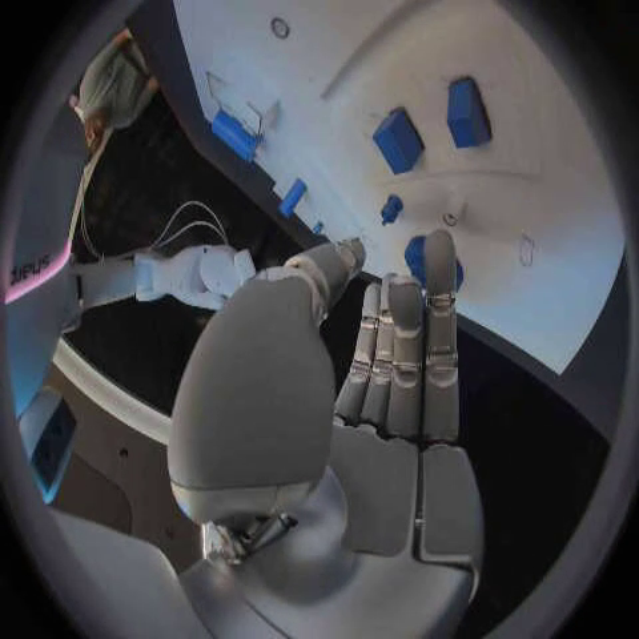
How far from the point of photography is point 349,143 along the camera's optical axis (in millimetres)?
106

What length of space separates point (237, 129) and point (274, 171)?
0.085 m

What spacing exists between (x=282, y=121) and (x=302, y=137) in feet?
0.078

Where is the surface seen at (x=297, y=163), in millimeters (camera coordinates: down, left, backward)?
(-142, 26, -173)

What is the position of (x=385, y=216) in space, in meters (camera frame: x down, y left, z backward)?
(-0.068, -0.054, -0.134)

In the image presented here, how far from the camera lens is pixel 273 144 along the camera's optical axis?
0.169 m

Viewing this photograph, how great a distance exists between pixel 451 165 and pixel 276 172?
240mm

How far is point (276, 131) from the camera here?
0.468 feet

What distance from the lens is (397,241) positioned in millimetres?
178

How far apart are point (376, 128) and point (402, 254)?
0.130 metres

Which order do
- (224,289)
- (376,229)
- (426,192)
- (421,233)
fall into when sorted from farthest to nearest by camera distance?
(224,289) > (376,229) > (421,233) > (426,192)

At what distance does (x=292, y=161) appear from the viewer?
0.178 meters

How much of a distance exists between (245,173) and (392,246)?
14.07 inches

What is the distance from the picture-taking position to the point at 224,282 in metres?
0.327

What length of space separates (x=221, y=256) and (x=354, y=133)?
32.3 cm

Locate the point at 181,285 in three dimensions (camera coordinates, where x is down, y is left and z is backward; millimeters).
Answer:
(-63, 327, -344)

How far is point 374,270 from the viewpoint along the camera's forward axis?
30.4 cm

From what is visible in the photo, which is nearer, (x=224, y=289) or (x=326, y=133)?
(x=326, y=133)

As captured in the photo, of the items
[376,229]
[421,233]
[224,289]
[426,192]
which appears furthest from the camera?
[224,289]

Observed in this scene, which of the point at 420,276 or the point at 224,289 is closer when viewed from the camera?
the point at 420,276

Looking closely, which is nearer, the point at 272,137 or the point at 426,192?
the point at 426,192

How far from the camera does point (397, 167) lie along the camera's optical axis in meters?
0.072

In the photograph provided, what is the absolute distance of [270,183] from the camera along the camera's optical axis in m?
0.301
